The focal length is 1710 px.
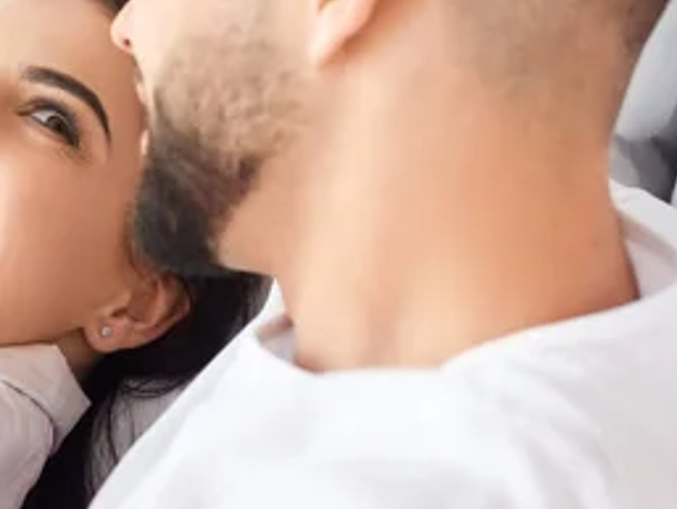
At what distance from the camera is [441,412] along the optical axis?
761 mm

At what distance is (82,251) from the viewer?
45.3 inches

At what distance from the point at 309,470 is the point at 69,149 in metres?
0.45

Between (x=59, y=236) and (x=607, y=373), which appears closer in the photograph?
(x=607, y=373)

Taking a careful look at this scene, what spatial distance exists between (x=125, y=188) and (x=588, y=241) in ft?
1.44

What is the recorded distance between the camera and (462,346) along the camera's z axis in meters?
0.80

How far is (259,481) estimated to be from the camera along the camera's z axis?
779 mm

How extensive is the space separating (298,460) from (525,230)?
0.15 meters

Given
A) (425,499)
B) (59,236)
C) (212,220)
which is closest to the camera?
(425,499)

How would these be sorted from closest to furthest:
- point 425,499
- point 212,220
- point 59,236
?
point 425,499 → point 212,220 → point 59,236

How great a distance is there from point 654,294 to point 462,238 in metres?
0.10

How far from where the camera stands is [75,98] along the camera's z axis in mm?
1146

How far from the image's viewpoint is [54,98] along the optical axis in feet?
3.76

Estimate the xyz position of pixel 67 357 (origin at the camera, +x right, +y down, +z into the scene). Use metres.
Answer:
(-0.19, 0.07, 1.22)

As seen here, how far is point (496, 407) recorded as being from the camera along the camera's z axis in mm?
753

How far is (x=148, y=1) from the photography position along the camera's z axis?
0.87 meters

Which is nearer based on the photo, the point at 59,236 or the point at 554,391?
the point at 554,391

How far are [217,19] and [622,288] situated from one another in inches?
9.2

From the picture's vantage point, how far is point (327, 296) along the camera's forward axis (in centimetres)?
85

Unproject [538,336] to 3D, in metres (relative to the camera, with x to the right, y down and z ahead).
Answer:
(0.09, 0.04, 0.77)

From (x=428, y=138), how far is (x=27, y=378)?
1.51ft

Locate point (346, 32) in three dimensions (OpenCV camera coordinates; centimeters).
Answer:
(0, -10, 77)

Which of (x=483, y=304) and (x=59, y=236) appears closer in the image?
(x=483, y=304)
